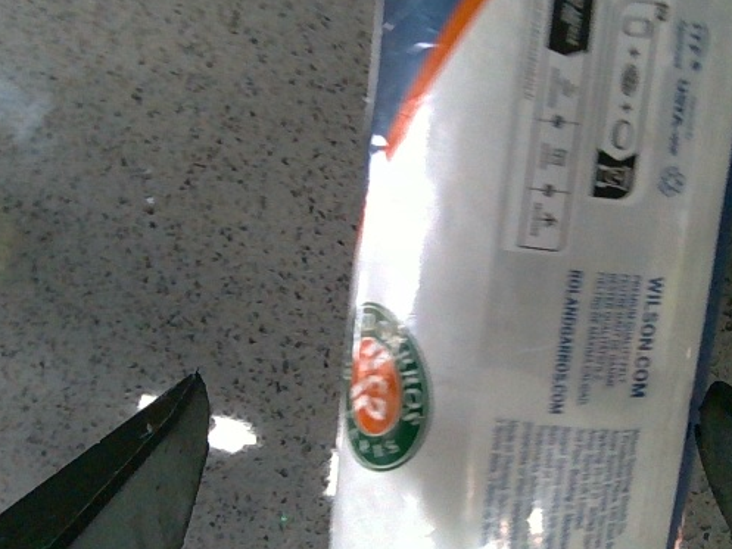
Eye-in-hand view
**Camera distance of the can near (557, 270)? Answer in cm.**
8.1 centimetres, roughly.

**Taking pixel (122, 439) as the closer one, how much farther is pixel (329, 265)? Answer in cm.**
Something like 10.2 centimetres.

**Could you work out the distance between pixel (122, 439) and the can near (557, 270)? Answer in cm.**
6.5 centimetres

**Need depth of pixel (695, 376) from the camera. Answer in cm.**
Depth: 8.5 centimetres.

**Tell me the distance from the viewpoint to pixel (557, 74). Answer in cm.**
7.6 centimetres.

**Give me the range from the camera to pixel (448, 361). Answer in cm.**
Around 8.6 centimetres.

**what depth is pixel (511, 377) at
Answer in cm.**
I'd say 8.4 centimetres.

